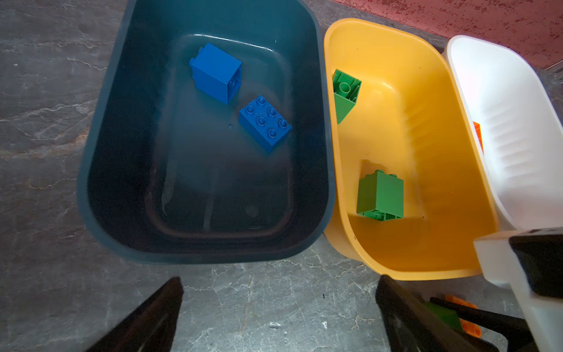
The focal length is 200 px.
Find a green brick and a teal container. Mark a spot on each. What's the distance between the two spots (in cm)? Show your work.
Green brick: at (380, 188), depth ~ 19.9 cm
Teal container: at (186, 194), depth ~ 18.4 cm
Offset across the image ~ 18.8 cm
Depth offset = 19.9 - 18.4 = 1.5 cm
Distance = sqrt(offset across the image**2 + depth offset**2) = sqrt(18.8**2 + 1.5**2) = 18.9 cm
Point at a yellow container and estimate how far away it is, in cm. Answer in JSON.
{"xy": [403, 132], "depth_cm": 27.0}
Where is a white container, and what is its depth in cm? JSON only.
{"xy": [507, 103], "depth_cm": 30.0}
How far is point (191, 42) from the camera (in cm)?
22.8
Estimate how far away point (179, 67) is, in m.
0.217
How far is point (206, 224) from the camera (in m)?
0.181
